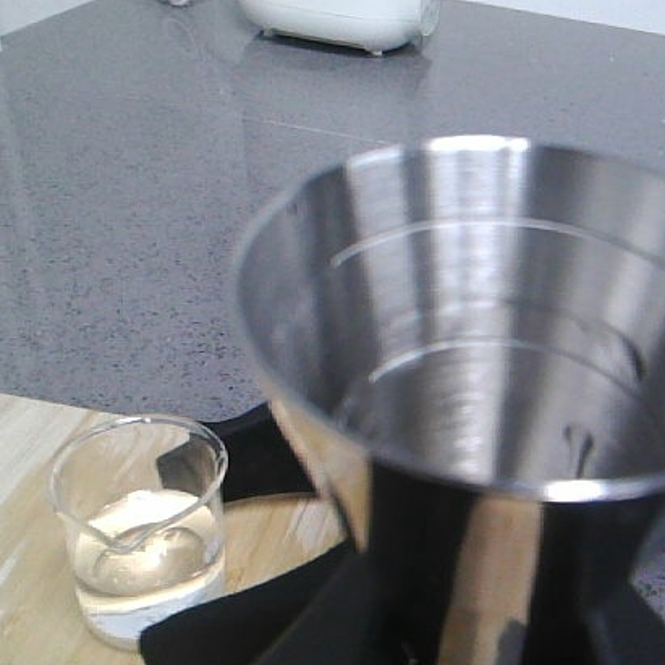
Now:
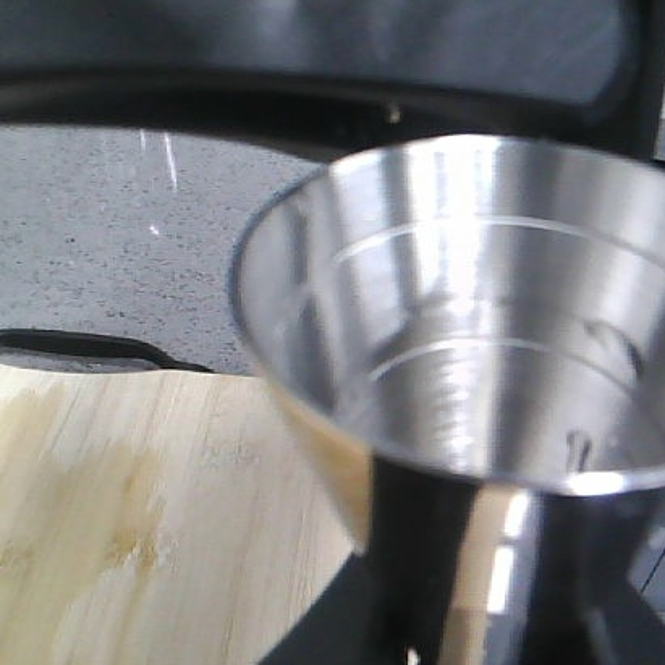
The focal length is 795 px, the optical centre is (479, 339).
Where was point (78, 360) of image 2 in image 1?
hidden
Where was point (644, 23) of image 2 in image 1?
moved
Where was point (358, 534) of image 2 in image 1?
on the gripper
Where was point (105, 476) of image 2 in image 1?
hidden
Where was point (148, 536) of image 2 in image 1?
hidden
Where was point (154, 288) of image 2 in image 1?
hidden
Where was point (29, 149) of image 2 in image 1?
hidden
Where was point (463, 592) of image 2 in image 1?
moved
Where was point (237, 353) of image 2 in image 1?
hidden
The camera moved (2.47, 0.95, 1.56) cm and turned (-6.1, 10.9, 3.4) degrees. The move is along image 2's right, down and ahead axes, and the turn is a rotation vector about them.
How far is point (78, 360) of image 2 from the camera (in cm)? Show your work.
In image 1: hidden, so can't triangulate
Depth by eye ≈ 33.3 cm
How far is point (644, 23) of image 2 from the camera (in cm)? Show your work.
In image 1: it moved, so can't triangulate
Depth by eye ≈ 8.9 cm
